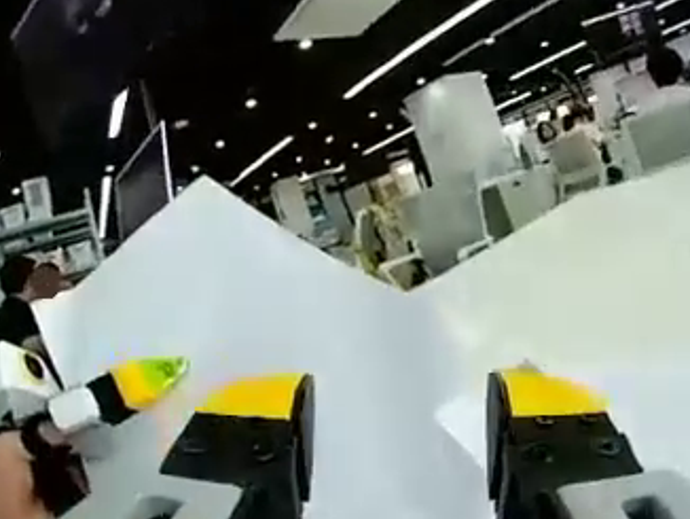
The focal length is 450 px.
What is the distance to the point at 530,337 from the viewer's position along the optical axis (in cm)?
35.6

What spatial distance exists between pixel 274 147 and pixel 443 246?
336.5cm

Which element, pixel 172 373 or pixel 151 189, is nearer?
pixel 172 373

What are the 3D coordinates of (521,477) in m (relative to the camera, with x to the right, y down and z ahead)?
(0.030, 0.041, 0.069)

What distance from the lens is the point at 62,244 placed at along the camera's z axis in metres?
4.13

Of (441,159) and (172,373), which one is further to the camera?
(441,159)

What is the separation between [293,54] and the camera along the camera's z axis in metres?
4.19

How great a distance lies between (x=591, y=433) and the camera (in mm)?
73

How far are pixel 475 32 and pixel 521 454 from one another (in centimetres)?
567.8

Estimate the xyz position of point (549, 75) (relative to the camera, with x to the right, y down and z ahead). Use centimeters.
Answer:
(257.3, -227.2, 484.7)

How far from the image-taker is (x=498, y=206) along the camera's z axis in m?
3.53

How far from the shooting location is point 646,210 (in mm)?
564

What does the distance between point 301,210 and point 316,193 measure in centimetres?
26.7

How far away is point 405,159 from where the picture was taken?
5.33m

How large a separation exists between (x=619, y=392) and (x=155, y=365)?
276 millimetres

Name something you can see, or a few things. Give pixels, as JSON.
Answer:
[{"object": "loose sheet", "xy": [250, 297]}]

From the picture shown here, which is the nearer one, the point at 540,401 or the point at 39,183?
the point at 540,401

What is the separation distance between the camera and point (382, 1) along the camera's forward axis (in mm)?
3169
